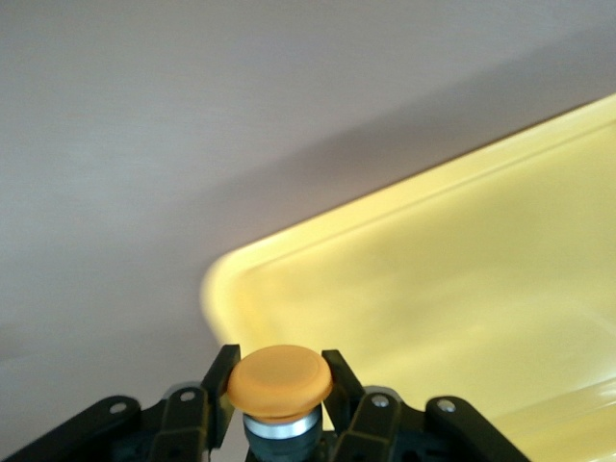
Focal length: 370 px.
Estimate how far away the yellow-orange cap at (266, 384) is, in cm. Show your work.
True span ≈ 3.7 cm
Endpoints: (228, 384), (331, 384)
Span in pixels = 331 - 228 = 103 px
Depth = focal length · true span / span in pixels = 370 · 3.7 / 103 = 13.3 cm
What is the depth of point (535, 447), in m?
0.296
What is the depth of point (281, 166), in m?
0.252
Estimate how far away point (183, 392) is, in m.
0.118
